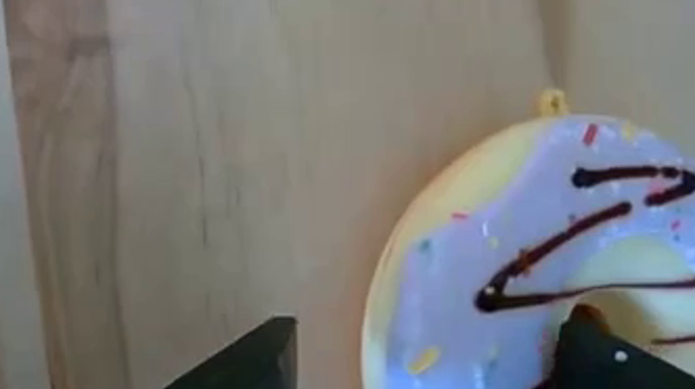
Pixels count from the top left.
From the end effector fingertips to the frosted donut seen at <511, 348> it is 12 mm.
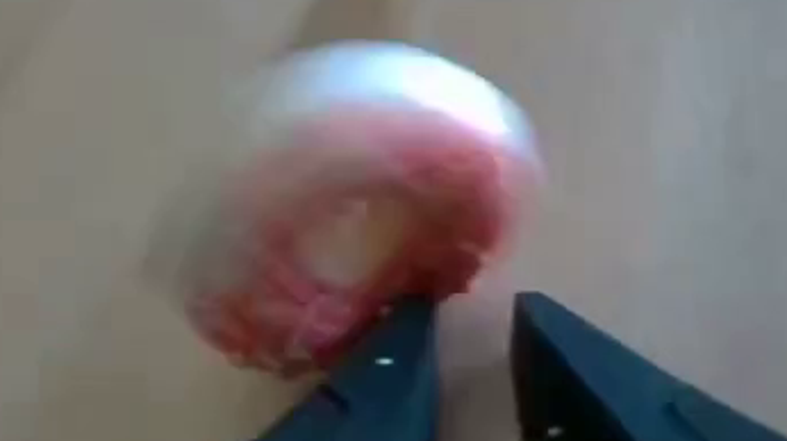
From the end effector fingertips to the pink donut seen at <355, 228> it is 28 mm.
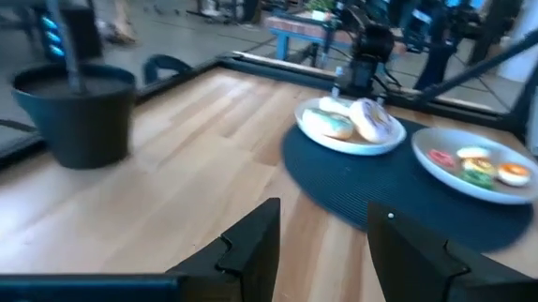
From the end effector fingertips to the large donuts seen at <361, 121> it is 426 mm.
